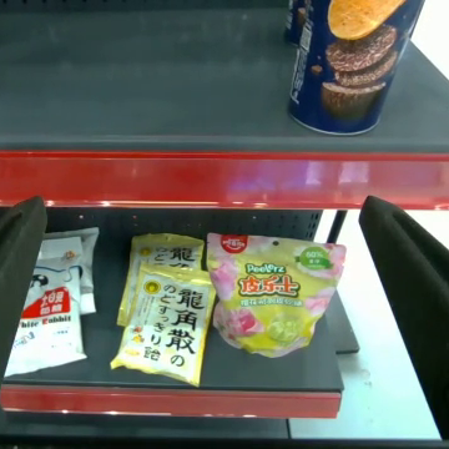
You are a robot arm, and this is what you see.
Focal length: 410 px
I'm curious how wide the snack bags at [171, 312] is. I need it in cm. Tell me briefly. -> The span of the snack bags at [171, 312] from edge to edge is 12.3 cm.
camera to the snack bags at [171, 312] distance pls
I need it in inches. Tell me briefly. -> The snack bags at [171, 312] is at a depth of 26.6 in.
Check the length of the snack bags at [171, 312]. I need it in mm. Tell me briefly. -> The maximum extent of the snack bags at [171, 312] is roughly 182 mm.
